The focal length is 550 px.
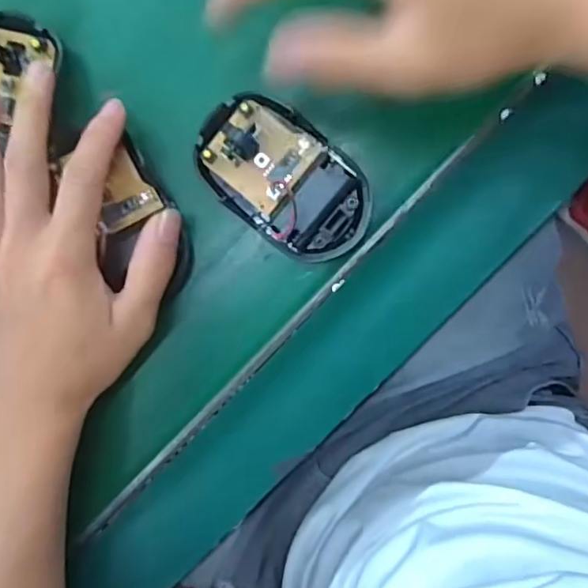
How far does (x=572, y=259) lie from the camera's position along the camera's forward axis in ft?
3.320

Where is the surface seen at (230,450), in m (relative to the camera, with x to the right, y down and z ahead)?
(-0.034, 0.085, 0.300)

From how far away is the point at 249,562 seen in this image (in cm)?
49.2

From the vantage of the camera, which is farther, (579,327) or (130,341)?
(579,327)

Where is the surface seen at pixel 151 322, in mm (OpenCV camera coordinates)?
(-73, 15, 283)

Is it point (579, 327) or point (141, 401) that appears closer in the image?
point (141, 401)

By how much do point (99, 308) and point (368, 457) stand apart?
0.257 metres

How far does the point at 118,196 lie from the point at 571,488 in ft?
1.107

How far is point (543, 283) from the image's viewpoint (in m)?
0.471

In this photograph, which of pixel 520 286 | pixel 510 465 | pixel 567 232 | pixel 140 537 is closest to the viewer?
pixel 140 537

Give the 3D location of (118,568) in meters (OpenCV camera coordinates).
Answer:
(-0.098, 0.155, 0.312)

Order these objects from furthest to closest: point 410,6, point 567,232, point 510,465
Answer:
point 567,232, point 510,465, point 410,6

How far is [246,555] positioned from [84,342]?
0.316 m

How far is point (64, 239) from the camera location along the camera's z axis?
26.1 centimetres

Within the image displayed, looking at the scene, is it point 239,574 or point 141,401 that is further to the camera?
point 239,574

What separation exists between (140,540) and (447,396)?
0.837 ft

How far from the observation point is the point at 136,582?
312 millimetres

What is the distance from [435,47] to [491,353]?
0.314 meters

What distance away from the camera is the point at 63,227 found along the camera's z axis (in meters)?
0.261

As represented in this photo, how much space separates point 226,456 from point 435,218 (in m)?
0.170

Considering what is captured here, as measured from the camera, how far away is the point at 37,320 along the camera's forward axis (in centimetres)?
26.1

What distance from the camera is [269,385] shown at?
0.961ft

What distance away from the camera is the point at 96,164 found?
269 millimetres
